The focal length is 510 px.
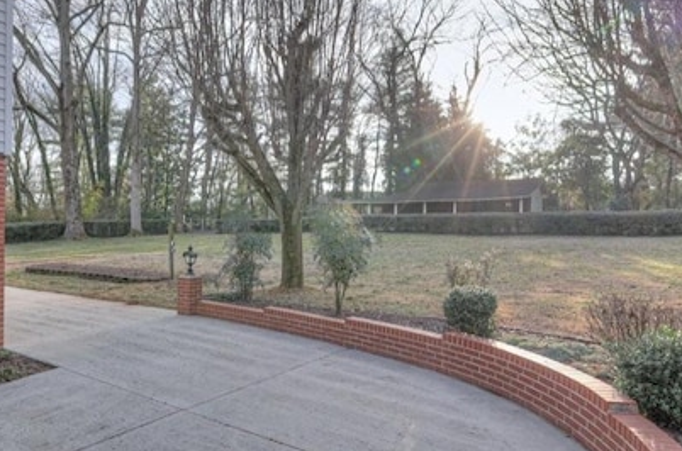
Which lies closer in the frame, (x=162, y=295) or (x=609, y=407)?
(x=609, y=407)

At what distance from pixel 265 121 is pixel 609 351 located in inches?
286

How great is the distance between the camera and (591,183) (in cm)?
3458

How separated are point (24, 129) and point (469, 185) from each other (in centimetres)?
2911

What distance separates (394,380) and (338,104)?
217 inches

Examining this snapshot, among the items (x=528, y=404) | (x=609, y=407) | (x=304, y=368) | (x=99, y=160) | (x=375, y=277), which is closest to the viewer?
(x=609, y=407)

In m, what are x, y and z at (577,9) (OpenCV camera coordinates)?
(2.80, -2.57, 6.41)

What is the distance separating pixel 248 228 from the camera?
842cm

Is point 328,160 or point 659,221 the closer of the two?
point 328,160

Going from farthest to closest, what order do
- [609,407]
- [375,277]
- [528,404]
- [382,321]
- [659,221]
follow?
[659,221] → [375,277] → [382,321] → [528,404] → [609,407]

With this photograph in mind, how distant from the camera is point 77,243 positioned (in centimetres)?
2176

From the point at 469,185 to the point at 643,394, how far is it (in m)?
32.3

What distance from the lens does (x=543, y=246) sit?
17524mm

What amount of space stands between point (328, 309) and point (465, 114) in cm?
3006

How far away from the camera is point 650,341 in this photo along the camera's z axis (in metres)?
3.54

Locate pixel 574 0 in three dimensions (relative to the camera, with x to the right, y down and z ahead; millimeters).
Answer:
(2748, -2659, 6388)

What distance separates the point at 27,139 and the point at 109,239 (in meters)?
14.4

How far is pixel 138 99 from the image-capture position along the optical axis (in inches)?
953

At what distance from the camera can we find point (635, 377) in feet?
11.2

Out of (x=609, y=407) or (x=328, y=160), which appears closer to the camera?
(x=609, y=407)

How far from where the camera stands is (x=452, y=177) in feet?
121

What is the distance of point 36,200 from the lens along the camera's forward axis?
113 ft

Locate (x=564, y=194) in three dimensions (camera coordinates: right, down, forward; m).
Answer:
(15.20, -2.07, 36.33)
